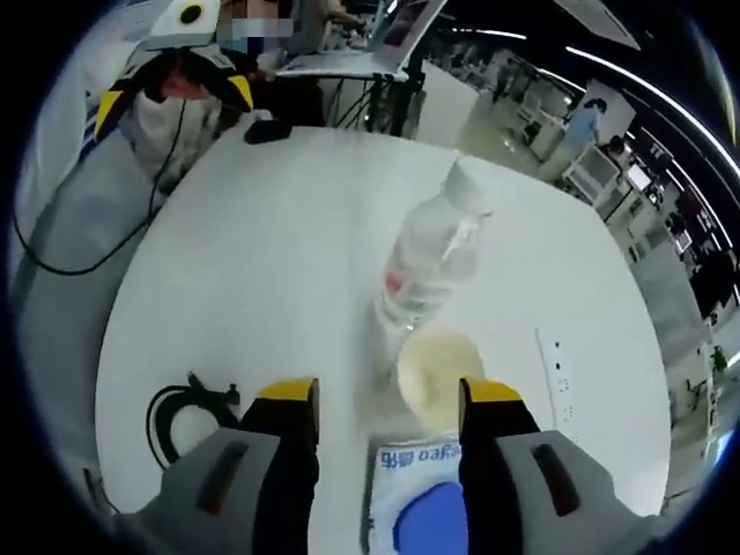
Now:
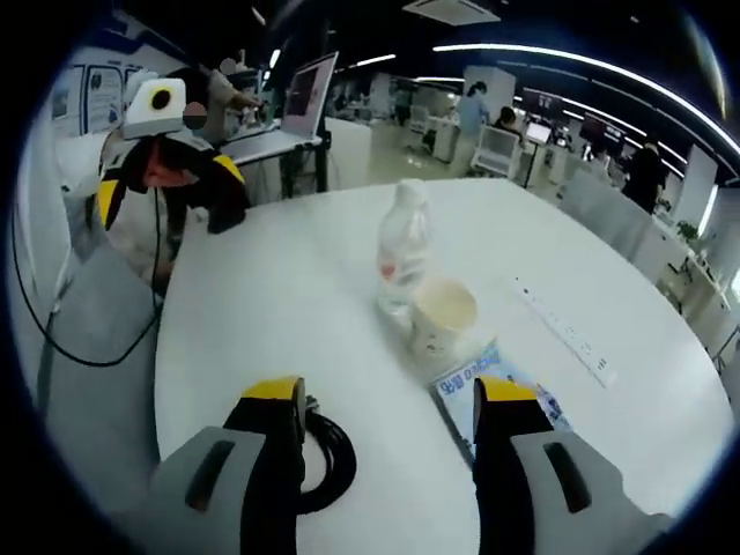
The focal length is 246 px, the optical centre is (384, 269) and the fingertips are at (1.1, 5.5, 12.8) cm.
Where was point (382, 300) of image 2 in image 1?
[379, 304]
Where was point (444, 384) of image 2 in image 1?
[387, 455]
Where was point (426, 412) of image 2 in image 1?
[352, 476]
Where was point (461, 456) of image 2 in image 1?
[360, 531]
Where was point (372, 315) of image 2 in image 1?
[361, 318]
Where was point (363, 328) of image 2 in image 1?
[342, 335]
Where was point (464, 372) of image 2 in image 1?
[419, 452]
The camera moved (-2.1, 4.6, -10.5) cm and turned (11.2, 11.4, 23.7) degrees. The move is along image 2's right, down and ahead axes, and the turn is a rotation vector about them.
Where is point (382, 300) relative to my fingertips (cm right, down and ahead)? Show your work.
Same point in image 1: (379, 304)
Lens distortion: small
Without the rotation = (379, 304) rotated by (-11.2, -11.4, -23.7) degrees = (355, 364)
Parallax in y = 364 - 300 = 64 px
Pixels from centre = 364 - 269 = 95 px
Depth = (focal length * move down - pixels from centre * move ahead) / parallax = (246 * 4.6 - 95 * (-10.5)) / 64 = (1131.6 - (-997.5)) / 64 = 2129.1 / 64 = 33.3 cm
Right of the camera = (x - centre x) * depth / focal length = (382 - 384) * 33.3 / 246 = -0.3 cm
Down from the camera = (y - centre y) * depth / focal length = (300 - 269) * 33.3 / 246 = 4.2 cm
From the fingertips = (right, down, depth) - fingertips = (-0.3, 4.2, 33.3) - (1.1, 5.5, 12.8) = (-1.4, -1.3, 20.5) cm
Between the fingers? no
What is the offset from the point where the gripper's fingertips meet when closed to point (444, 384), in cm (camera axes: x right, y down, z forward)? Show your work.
Same point in image 1: (387, 455)
Lens distortion: too large to triangulate
Depth by eye ≈ 23.4 cm
Right of the camera ≈ 6.4 cm
Down from the camera ≈ 12.2 cm
From the fingertips = (right, down, depth) - fingertips = (6.4, 12.2, 23.4) - (1.1, 5.5, 12.8) = (5.3, 6.7, 10.6) cm
Between the fingers? no
